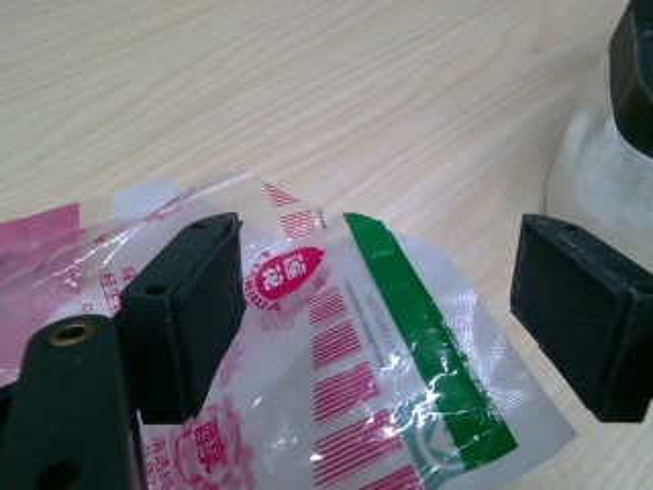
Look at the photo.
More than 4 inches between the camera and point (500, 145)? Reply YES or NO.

YES

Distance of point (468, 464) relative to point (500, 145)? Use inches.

6.7 inches

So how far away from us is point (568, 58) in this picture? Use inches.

10.1 inches

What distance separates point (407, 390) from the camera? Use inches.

4.1 inches

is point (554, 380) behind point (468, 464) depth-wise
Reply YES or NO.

YES

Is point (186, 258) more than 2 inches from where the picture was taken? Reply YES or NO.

YES

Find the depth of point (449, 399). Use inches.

3.9 inches

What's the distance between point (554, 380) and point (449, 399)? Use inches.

2.9 inches

